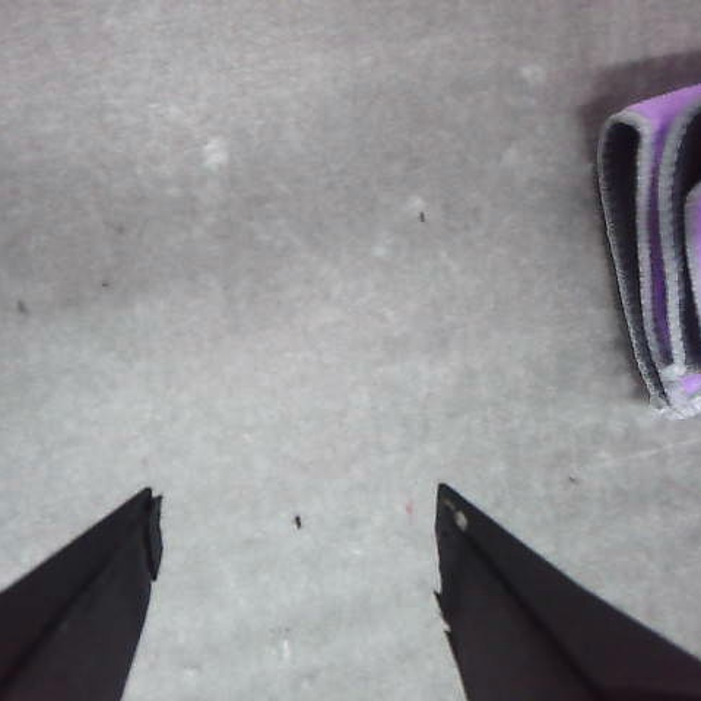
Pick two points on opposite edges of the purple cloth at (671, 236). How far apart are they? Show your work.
Real size ~ 12.6 cm
Edges: (671, 92), (671, 415)
Size in the image = 415 - 92 = 323 px
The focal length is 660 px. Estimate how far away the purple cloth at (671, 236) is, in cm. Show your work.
Depth = focal length * real size / size in the image = 660 * 12.6 / 323 = 25.7 cm
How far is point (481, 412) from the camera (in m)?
0.263
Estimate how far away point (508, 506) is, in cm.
26.7
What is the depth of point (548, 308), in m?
0.266
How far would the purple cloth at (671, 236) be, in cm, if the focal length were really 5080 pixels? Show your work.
Depth = focal length * real size / size in the image = 5080 * 12.6 / 323 = 198.2 cm
